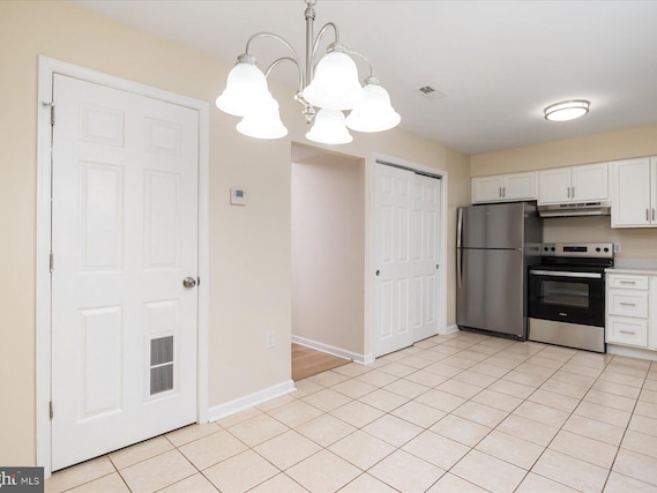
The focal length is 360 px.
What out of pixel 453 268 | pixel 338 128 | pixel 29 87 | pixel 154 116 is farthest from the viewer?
pixel 453 268

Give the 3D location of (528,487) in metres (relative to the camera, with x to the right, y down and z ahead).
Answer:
(0.98, 1.19, 1.78)

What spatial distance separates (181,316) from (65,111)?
1.30 meters

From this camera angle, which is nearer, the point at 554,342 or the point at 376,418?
the point at 376,418

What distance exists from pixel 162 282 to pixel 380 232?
2.23m

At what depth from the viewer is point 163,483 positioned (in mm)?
1831

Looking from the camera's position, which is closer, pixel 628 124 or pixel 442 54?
pixel 442 54

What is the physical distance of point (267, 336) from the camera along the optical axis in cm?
281

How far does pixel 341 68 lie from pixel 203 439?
7.28 ft

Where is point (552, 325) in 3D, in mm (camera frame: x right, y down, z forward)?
(2594, 908, 4185)

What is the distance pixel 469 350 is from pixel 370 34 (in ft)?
11.0

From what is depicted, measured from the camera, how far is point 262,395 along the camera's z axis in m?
2.77

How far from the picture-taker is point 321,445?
2179 mm

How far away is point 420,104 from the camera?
329 centimetres

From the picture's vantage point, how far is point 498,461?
79.0 inches

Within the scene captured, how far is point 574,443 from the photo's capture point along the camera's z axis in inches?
85.3

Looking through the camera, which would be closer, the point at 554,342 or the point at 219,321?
the point at 219,321

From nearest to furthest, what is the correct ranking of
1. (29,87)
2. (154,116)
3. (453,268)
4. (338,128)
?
(338,128) < (29,87) < (154,116) < (453,268)

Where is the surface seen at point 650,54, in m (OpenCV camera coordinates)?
(2.11, -1.25, 2.35)

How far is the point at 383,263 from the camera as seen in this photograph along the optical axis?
3863 mm

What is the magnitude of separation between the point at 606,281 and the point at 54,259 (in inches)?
191

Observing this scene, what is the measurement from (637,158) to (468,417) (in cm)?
344

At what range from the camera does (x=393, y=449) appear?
2131 millimetres
